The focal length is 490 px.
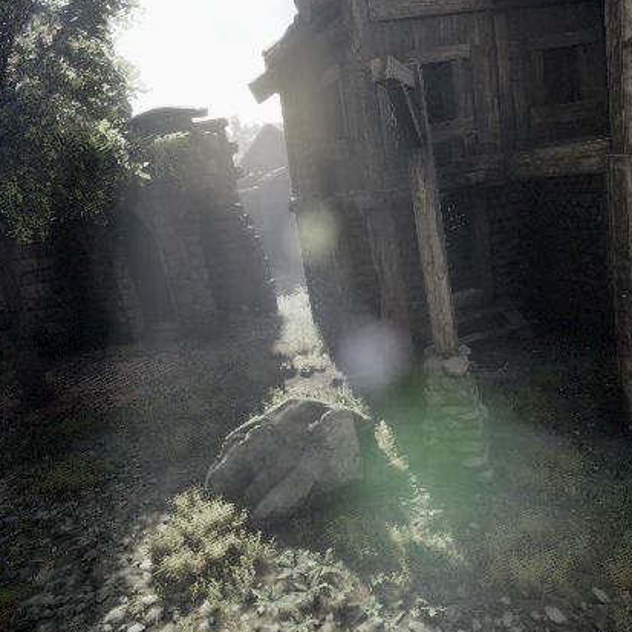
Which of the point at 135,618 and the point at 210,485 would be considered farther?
the point at 210,485

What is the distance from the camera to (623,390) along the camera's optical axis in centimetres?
672

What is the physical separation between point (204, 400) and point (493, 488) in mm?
5649

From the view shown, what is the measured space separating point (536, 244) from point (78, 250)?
1379 cm

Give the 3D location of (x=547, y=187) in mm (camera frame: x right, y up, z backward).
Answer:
(5122, 2862, -10459)

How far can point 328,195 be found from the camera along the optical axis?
32.2ft

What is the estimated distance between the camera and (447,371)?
625 cm

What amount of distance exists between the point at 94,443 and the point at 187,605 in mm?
4796

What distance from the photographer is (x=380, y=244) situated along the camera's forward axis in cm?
793

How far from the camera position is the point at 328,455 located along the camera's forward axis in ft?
20.1

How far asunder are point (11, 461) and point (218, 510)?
4776 mm

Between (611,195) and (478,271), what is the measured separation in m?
4.96

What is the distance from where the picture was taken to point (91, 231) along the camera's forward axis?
15.7 m

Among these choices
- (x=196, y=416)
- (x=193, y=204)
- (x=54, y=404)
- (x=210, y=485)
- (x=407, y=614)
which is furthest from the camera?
(x=193, y=204)

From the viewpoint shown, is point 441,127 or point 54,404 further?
point 54,404

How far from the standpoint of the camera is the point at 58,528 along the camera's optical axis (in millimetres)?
6657

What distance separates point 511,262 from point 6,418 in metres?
11.4

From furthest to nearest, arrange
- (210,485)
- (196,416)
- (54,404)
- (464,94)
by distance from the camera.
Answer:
(54,404)
(196,416)
(464,94)
(210,485)

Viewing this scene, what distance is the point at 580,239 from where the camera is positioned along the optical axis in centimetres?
989

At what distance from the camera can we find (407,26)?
7.33 m

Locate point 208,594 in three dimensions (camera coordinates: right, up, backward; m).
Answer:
(-1.06, -2.76, -5.12)

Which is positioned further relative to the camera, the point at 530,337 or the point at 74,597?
the point at 530,337

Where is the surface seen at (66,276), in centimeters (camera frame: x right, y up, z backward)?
(-812, 136, -1634)
